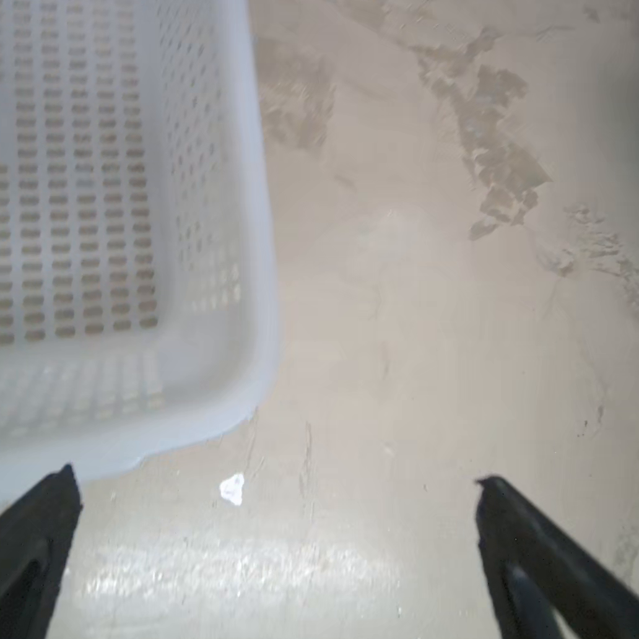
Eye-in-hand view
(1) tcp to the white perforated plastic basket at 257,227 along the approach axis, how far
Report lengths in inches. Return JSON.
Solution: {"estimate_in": 4.5}
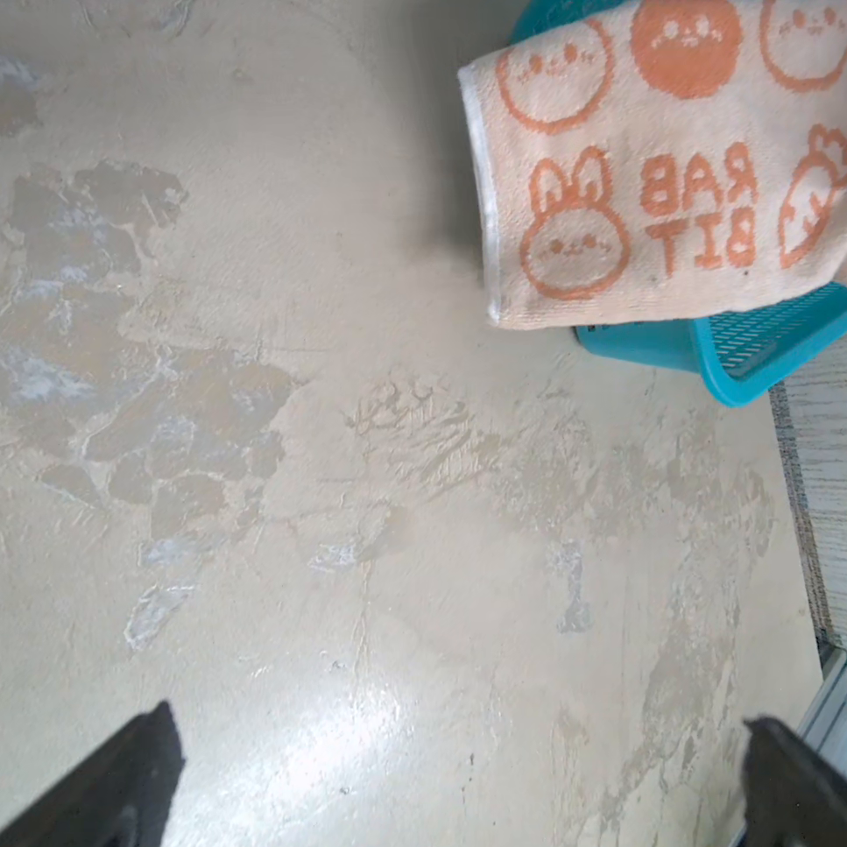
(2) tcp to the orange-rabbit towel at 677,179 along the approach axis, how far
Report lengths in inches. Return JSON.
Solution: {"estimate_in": 9.0}
